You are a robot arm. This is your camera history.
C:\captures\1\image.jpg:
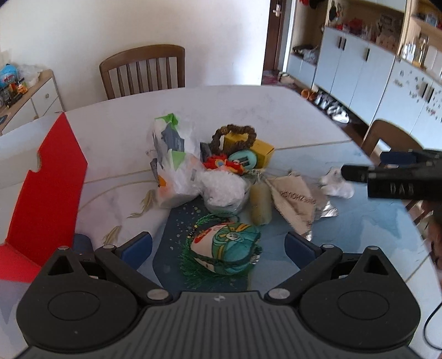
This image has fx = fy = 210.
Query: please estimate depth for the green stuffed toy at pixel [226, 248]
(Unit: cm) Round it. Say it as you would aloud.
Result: Sixteen centimetres.
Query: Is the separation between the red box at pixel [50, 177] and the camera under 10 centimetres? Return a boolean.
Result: False
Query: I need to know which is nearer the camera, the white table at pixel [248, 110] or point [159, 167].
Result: Point [159, 167].
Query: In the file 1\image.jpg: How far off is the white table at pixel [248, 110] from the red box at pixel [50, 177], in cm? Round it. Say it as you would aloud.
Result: Thirty-nine centimetres.
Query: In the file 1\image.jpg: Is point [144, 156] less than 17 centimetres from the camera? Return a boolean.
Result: False
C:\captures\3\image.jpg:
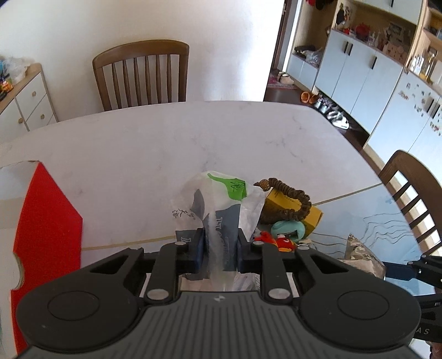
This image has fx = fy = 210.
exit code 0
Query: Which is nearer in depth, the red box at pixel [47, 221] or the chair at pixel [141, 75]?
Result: The red box.
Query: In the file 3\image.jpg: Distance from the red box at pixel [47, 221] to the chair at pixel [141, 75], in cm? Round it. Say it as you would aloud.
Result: Ninety-four centimetres.
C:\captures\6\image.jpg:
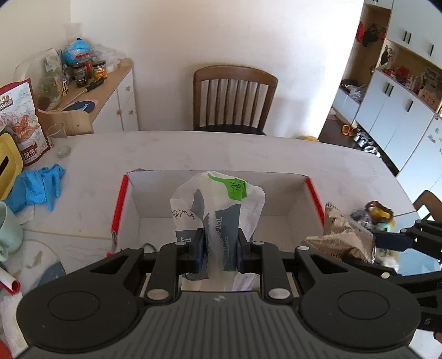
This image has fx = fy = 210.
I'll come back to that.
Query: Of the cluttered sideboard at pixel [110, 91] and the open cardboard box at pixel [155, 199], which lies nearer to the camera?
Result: The open cardboard box.
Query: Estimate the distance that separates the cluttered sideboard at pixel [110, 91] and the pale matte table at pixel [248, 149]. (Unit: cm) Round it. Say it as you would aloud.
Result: Fifty-seven centimetres.
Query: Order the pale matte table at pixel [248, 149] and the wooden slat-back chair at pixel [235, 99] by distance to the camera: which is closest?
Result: The pale matte table.
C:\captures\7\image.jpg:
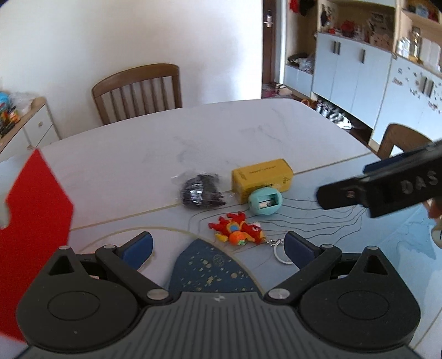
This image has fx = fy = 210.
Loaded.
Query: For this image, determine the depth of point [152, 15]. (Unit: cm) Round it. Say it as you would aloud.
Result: Seventy-three centimetres.
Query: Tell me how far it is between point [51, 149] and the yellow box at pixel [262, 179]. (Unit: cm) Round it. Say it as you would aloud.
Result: Forty-nine centimetres.
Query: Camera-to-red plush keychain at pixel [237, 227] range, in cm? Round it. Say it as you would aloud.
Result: Twenty-one centimetres.
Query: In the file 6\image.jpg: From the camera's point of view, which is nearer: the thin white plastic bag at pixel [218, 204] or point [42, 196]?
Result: The thin white plastic bag at pixel [218, 204].
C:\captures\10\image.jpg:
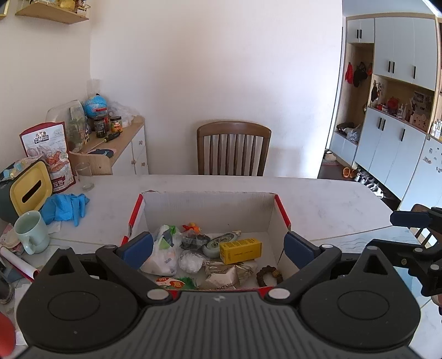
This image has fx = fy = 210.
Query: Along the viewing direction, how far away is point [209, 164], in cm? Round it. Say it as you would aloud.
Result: One hundred thirty centimetres.
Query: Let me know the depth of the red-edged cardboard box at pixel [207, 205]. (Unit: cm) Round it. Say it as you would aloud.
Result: Forty-two centimetres.
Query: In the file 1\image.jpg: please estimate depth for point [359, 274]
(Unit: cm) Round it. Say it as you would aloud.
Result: Six centimetres.
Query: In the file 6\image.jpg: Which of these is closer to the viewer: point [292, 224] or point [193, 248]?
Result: Point [193, 248].
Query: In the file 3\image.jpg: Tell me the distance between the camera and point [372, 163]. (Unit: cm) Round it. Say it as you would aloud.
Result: One hundred fifty-eight centimetres.
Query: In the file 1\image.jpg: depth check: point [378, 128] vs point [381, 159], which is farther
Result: Point [378, 128].
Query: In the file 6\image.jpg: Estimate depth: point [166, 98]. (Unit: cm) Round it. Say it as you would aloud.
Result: One hundred eight centimetres.
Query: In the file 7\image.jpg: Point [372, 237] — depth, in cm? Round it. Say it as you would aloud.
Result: Nineteen centimetres.
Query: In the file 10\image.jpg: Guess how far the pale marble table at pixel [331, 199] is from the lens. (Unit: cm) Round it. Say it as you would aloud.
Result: Sixty centimetres.
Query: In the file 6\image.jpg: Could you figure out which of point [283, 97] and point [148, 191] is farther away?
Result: Point [283, 97].
